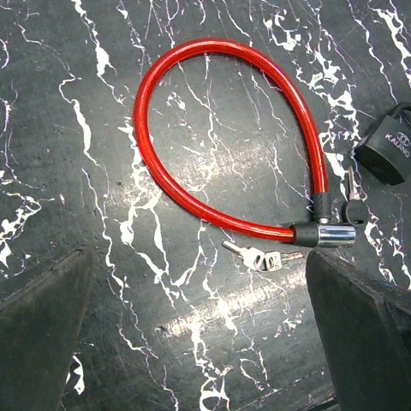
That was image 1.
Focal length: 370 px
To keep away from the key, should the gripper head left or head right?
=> Left
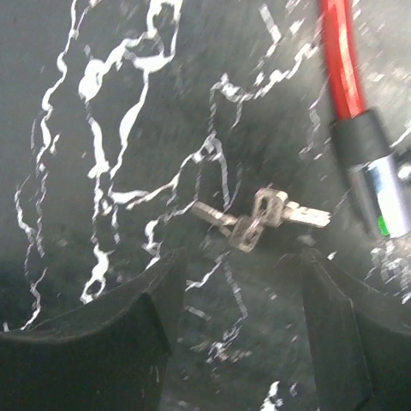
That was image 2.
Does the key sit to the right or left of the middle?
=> Right
